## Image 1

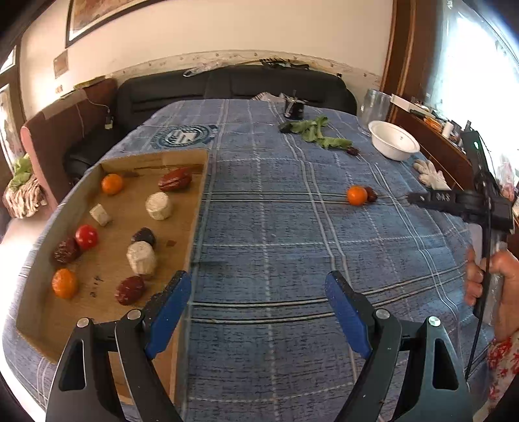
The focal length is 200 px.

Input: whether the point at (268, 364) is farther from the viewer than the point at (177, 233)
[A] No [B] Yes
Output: A
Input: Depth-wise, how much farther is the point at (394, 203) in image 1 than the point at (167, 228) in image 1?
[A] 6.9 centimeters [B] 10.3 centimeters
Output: A
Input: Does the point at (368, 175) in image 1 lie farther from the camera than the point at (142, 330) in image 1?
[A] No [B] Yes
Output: B
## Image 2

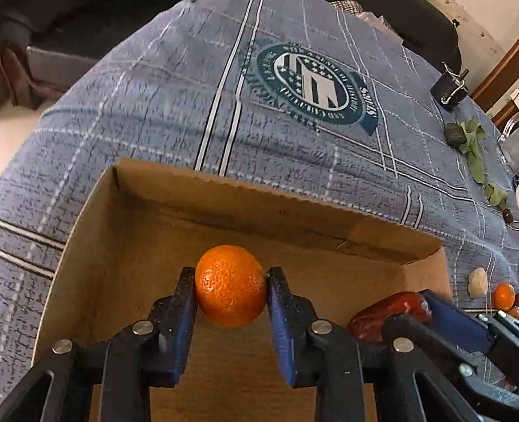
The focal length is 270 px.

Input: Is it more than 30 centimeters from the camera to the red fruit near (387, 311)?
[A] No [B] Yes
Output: A
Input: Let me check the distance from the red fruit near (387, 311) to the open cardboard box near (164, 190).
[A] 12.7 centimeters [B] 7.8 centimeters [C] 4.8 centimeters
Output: A
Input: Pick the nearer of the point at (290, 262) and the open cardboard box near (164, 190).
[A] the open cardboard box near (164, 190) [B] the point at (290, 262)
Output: A
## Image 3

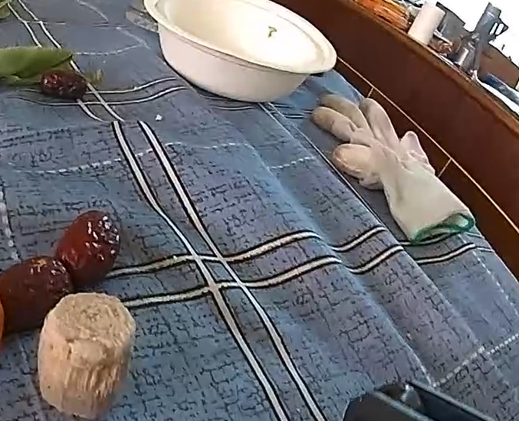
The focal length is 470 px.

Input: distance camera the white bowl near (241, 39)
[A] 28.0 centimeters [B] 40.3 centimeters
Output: B
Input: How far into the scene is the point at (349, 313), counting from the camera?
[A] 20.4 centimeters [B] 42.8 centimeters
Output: A
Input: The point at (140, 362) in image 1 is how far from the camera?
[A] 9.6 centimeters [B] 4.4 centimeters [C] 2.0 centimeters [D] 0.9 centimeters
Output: B
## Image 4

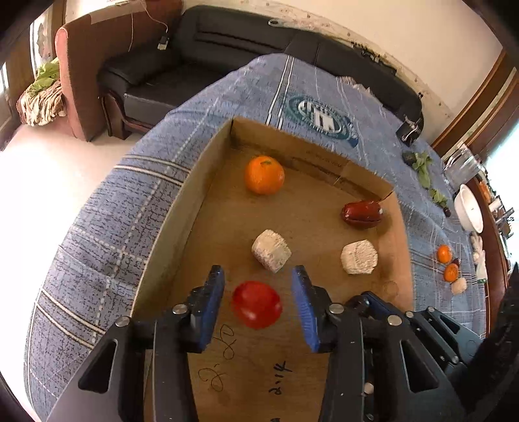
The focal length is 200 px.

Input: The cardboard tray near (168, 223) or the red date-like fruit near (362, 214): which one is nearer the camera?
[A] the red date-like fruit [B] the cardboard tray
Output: B
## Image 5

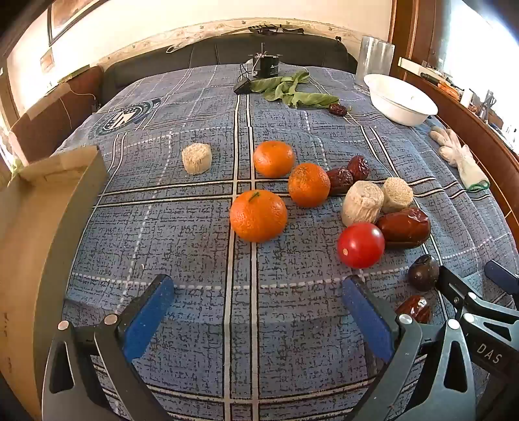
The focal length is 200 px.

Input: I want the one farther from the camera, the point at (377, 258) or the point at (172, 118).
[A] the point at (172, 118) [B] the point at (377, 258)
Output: A
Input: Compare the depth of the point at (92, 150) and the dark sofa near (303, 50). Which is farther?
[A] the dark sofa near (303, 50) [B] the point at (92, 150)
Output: A
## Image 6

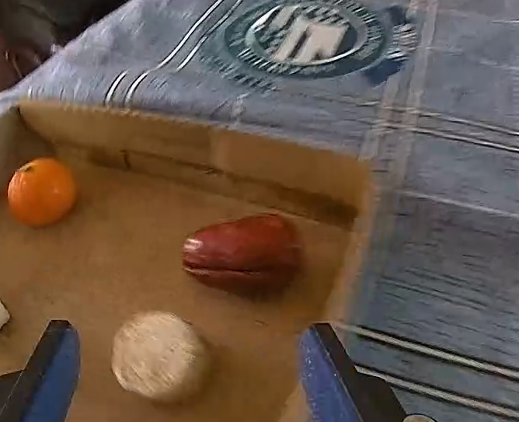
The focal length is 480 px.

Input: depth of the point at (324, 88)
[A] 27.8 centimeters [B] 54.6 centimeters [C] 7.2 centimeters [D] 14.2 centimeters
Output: A
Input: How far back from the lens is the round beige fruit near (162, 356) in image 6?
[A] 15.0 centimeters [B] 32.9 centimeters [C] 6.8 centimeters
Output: A
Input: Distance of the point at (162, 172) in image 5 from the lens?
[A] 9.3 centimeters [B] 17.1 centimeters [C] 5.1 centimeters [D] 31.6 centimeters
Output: B
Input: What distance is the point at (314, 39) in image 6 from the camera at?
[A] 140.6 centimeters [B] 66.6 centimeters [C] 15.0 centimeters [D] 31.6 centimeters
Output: D
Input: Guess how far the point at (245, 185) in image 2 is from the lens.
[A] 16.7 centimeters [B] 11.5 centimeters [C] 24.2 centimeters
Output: B
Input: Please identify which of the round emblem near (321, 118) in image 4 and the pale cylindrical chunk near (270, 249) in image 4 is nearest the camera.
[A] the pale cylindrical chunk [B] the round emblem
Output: A
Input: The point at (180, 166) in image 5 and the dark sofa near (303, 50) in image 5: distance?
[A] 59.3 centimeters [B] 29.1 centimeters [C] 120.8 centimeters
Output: C
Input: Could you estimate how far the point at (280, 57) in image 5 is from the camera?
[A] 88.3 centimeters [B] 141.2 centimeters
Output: A
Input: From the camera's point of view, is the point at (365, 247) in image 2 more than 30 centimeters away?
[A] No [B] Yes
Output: A
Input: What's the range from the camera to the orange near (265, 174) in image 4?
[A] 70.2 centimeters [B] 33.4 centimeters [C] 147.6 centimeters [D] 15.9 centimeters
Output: D
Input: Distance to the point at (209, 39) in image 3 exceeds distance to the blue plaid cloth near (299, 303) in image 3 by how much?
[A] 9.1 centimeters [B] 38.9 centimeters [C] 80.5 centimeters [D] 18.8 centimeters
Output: D
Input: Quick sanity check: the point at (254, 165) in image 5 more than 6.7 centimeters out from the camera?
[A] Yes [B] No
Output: A
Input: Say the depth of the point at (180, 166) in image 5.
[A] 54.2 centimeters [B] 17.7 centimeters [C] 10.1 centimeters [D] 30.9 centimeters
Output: B
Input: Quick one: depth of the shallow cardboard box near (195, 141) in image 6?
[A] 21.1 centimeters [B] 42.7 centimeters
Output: A
